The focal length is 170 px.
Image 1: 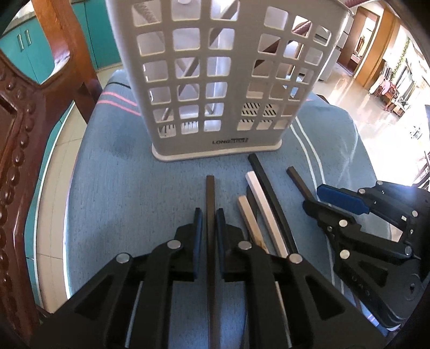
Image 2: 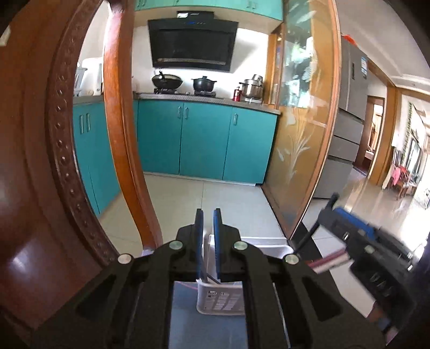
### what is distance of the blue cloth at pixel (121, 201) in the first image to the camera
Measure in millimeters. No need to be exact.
approx. 121 millimeters

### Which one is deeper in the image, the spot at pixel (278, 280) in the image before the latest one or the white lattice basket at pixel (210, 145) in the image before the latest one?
the white lattice basket at pixel (210, 145) in the image before the latest one

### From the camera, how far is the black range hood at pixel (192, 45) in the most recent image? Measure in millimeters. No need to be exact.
approx. 1299 millimeters

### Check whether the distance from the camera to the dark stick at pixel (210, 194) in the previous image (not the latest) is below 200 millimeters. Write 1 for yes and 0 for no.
1

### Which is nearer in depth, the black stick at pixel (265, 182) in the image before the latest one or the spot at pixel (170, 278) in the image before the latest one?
the spot at pixel (170, 278) in the image before the latest one

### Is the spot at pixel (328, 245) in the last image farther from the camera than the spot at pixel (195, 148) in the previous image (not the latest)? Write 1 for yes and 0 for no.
1

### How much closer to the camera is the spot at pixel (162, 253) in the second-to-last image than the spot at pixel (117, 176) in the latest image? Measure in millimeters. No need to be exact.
135 millimeters

